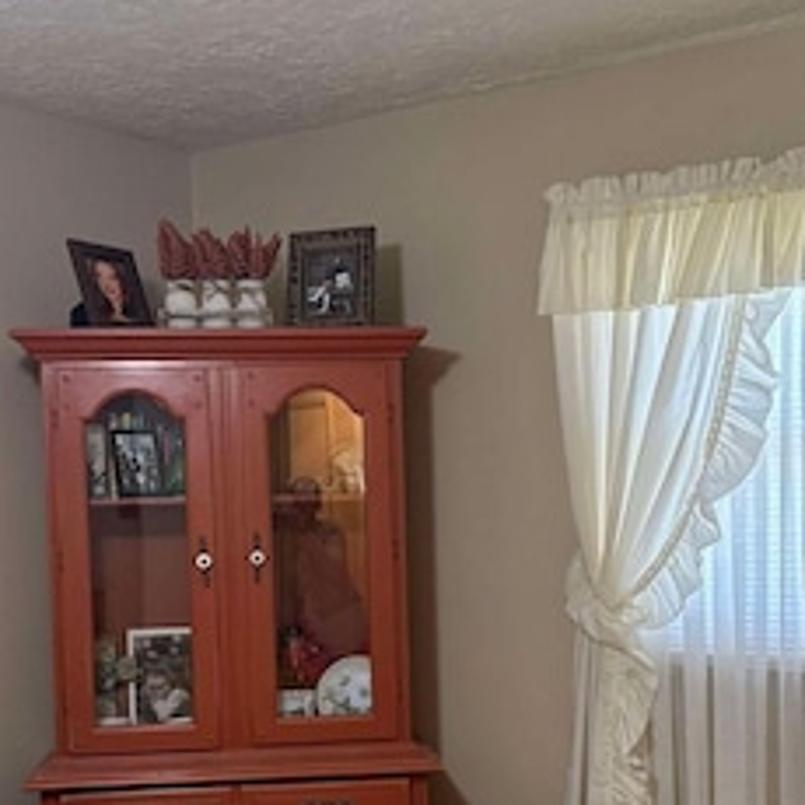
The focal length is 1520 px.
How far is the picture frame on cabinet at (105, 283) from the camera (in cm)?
361.7
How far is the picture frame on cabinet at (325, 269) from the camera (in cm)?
371.3
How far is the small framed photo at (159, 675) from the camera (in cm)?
355.5
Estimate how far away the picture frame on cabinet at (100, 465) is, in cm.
352.0
